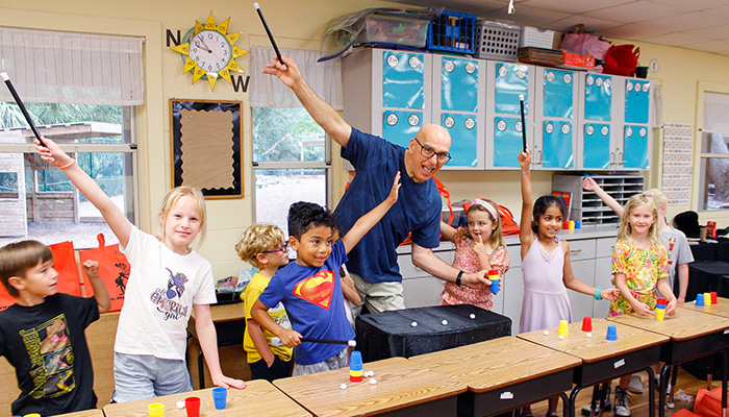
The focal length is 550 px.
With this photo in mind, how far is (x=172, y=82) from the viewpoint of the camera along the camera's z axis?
3.56m

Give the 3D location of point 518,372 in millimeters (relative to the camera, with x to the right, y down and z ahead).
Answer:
(559, 597, 1997)

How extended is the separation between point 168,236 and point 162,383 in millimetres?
525

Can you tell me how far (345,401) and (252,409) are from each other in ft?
0.92

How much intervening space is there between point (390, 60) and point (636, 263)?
2.06 m

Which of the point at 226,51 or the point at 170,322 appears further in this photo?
the point at 226,51

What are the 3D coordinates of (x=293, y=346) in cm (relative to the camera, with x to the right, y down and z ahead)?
(-26, 49, 197)

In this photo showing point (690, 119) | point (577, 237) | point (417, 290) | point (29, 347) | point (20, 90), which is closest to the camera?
point (29, 347)

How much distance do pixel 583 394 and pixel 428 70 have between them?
246 cm

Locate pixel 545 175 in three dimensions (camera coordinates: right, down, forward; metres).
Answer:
(1.74, -0.32, 5.30)

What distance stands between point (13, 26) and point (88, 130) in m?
0.69

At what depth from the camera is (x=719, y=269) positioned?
4320 mm

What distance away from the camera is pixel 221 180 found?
12.3 ft

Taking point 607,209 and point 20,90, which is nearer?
point 20,90

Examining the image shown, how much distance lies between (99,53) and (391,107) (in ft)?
6.25

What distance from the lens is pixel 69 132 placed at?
341 cm

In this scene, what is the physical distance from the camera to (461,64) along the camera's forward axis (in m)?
4.22

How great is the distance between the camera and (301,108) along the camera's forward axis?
4.08m

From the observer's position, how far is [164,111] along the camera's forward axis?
355cm

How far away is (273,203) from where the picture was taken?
4047mm

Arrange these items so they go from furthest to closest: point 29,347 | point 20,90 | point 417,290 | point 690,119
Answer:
1. point 690,119
2. point 417,290
3. point 20,90
4. point 29,347

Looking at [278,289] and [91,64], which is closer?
[278,289]

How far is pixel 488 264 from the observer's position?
3.01 metres
